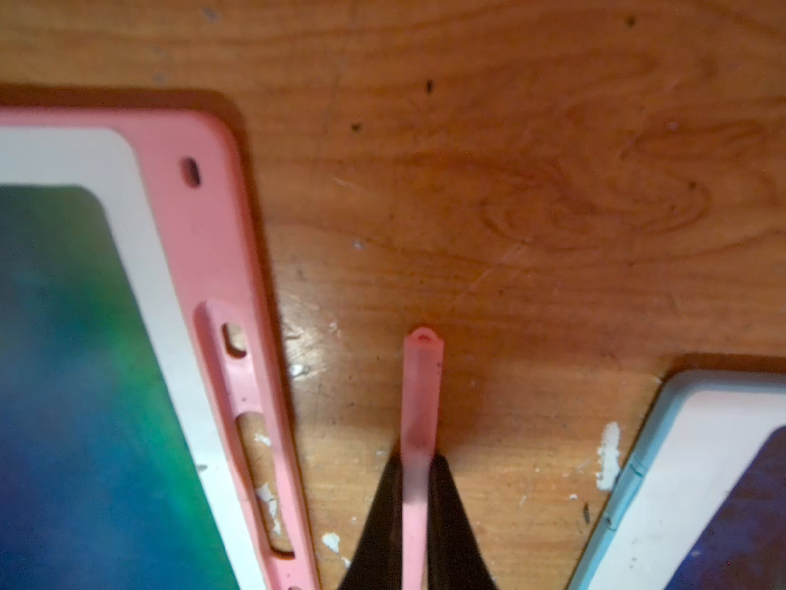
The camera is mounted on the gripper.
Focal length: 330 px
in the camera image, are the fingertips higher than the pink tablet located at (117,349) no
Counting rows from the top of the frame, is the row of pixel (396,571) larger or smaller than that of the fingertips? larger
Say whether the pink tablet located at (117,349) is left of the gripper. yes
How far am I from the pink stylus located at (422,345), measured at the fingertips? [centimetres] 4.3 centimetres
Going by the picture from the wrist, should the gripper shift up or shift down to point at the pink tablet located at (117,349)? up
